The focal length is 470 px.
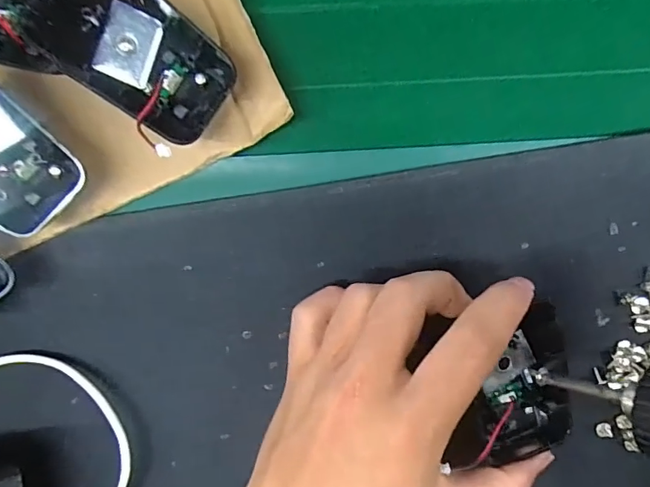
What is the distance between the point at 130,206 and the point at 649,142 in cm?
24.1

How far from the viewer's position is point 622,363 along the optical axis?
0.209m

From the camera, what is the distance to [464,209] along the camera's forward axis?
216 millimetres

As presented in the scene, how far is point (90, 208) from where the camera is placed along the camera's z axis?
0.229m

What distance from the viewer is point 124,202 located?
9.10 inches

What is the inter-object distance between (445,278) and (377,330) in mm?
42

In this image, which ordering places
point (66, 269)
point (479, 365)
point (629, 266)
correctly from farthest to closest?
point (66, 269) > point (629, 266) > point (479, 365)

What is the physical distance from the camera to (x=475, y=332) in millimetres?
158

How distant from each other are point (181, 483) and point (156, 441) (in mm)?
24

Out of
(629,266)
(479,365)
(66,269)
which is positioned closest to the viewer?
(479,365)

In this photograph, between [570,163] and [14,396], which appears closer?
[570,163]

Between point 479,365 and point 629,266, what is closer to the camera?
point 479,365

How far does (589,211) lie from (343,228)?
116 millimetres

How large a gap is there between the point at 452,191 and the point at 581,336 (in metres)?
0.094

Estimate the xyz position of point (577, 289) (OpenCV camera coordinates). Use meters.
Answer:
(0.122, 0.022, 0.213)

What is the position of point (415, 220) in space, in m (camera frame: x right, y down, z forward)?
(0.043, -0.010, 0.218)

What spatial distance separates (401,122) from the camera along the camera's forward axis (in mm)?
245

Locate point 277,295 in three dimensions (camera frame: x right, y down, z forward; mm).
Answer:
(-21, 25, 226)

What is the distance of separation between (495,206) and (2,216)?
0.693 ft

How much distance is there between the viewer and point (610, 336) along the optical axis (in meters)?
0.212

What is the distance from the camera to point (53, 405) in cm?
23.7

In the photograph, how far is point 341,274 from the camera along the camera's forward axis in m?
0.222

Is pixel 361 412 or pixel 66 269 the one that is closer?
pixel 361 412
